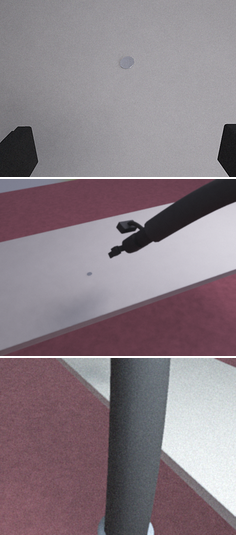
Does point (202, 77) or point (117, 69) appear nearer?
point (202, 77)

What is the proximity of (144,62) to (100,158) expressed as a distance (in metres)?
0.150

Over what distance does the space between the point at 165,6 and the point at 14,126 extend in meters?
0.316

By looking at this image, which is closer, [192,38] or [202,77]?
[202,77]

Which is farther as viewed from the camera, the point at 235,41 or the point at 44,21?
the point at 44,21

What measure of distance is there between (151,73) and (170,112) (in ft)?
0.213

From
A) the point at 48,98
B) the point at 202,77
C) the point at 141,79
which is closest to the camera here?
the point at 202,77

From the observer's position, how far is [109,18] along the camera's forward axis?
34.6 cm

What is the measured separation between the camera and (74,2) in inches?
15.49

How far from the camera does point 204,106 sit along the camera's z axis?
233mm

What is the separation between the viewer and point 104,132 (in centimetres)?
25.5

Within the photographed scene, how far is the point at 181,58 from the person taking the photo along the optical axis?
27.0 centimetres

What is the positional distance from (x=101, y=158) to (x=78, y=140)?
4.3cm

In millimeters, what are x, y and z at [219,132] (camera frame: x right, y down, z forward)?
(117, 52, 215)

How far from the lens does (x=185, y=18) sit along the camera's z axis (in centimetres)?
29.9

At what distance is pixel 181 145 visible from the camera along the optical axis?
221 mm

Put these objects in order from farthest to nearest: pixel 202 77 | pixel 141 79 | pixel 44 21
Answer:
pixel 44 21 → pixel 141 79 → pixel 202 77

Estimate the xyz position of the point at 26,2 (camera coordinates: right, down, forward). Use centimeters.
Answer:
(-21.0, -19.7, 44.4)

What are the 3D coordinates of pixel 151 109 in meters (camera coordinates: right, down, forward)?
(0.044, 0.029, 0.250)

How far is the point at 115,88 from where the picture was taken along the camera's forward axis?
11.01 inches

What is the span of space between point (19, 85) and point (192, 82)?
286mm

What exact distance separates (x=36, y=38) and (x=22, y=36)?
0.040m

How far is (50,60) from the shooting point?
342mm
